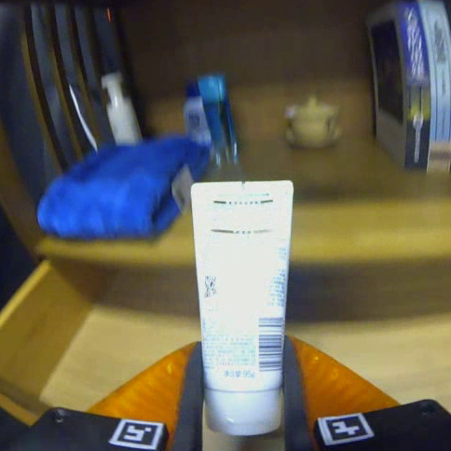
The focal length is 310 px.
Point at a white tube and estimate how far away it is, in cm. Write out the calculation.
Location: (242, 283)
Opposite edges: (199, 299), (286, 302)
Size in pixels = sqrt((286 - 199)^2 + (302 - 299)^2) = 87 px
Actual size: about 3.4 cm
Depth = focal length * actual size / size in pixels = 310 * 3.4 / 87 = 12.1 cm
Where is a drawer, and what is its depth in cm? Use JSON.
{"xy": [30, 330], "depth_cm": 26.7}
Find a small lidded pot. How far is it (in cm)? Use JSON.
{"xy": [312, 122], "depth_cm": 45.6}
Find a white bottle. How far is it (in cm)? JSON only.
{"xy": [120, 108], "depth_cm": 42.4}
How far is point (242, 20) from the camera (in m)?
0.419
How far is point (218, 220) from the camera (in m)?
0.112
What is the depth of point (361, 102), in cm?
48.1
